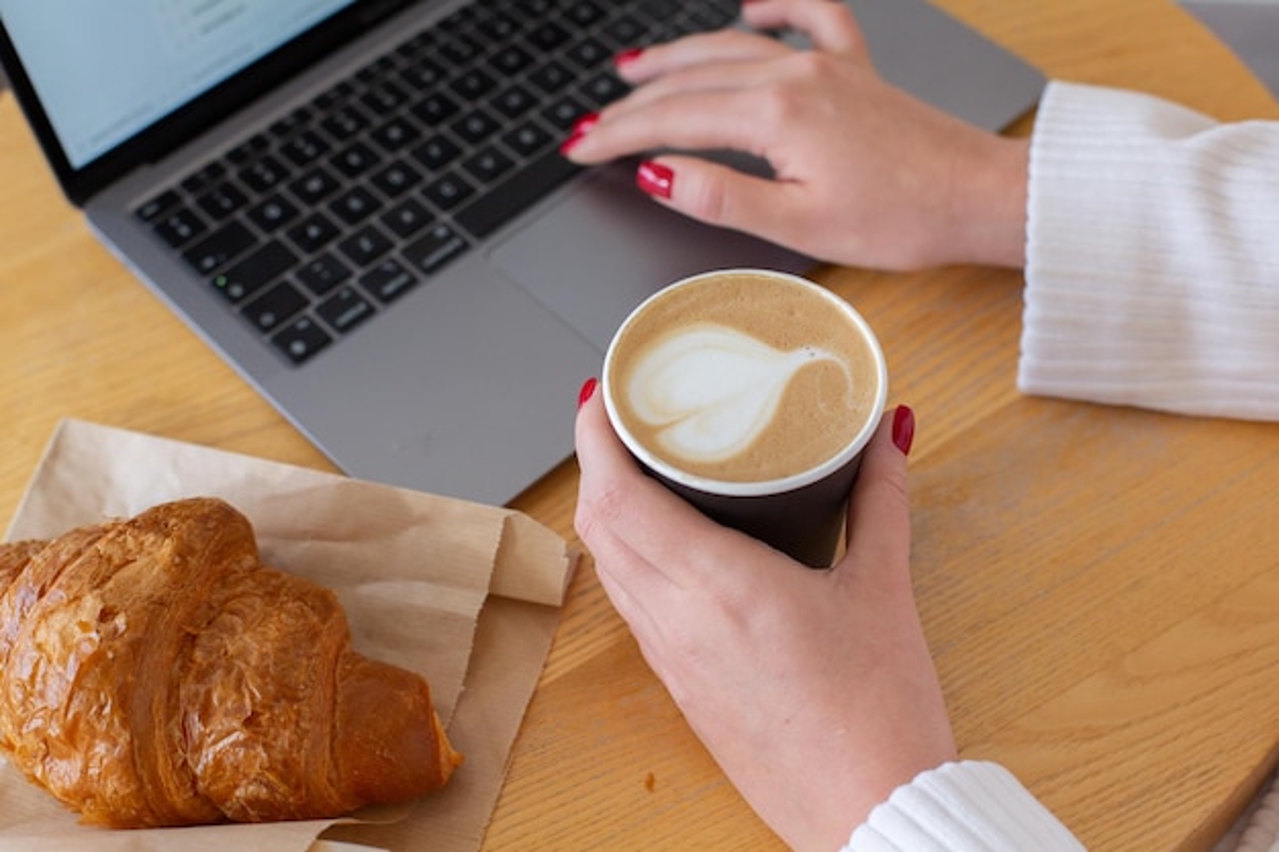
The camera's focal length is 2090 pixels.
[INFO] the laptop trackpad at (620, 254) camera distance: 81.6 cm
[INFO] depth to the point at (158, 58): 79.8 cm
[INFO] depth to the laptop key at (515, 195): 83.2 cm
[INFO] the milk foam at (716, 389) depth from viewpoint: 64.2 cm
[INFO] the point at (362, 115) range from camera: 85.6 cm
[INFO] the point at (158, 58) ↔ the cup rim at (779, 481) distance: 32.9 cm
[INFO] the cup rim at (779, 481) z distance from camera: 61.5 cm
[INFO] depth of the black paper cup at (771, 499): 62.6 cm
